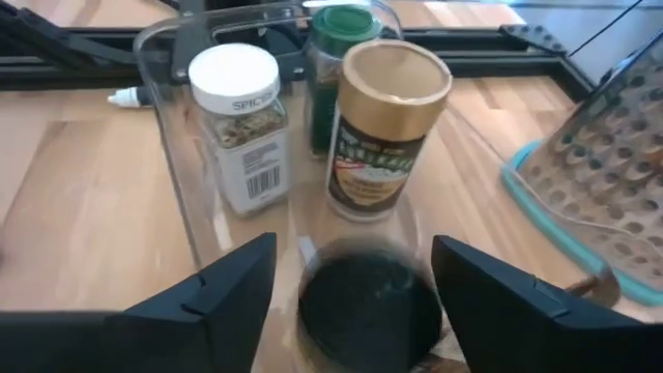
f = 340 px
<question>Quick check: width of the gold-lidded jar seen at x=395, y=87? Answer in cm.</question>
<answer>~5.0 cm</answer>
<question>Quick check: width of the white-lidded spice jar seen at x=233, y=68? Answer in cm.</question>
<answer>~4.5 cm</answer>
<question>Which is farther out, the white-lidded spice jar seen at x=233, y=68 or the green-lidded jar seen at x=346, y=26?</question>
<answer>the green-lidded jar</answer>
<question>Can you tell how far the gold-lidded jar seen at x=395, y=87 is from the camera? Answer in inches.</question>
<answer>~6.9 in</answer>
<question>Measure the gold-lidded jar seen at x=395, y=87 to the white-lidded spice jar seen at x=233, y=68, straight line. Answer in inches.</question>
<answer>~3.4 in</answer>
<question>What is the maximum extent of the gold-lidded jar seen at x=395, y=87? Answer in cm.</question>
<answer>~12.1 cm</answer>
